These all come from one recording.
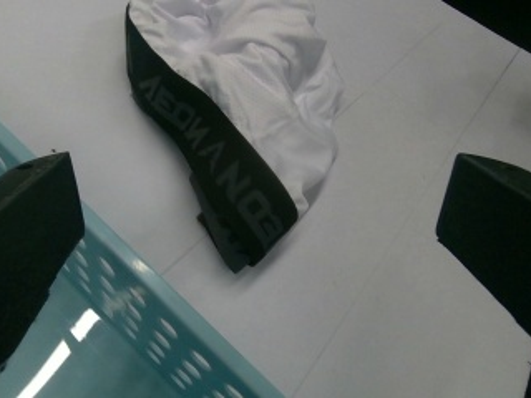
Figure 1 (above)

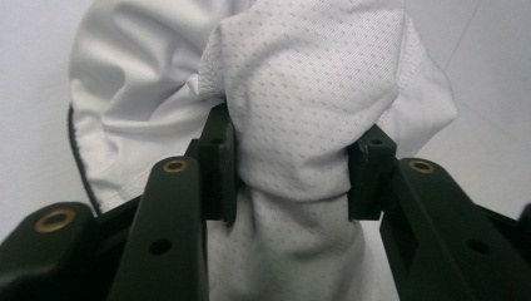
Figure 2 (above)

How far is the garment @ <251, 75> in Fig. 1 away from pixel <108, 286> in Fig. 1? I'd say 149 mm.
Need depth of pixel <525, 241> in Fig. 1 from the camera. 72 mm, roughly.
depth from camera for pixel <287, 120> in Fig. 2 It's roughly 81 mm from the lens.
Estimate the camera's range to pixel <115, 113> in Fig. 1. It's about 242 mm away.
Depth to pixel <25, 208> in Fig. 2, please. It's about 139 mm away.
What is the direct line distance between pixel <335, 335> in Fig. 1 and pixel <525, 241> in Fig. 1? 154 mm
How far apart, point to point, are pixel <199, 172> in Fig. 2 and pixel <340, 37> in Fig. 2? Around 57 mm, point to point.
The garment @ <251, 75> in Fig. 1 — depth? Depth: 221 mm.
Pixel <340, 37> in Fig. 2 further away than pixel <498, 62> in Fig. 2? No
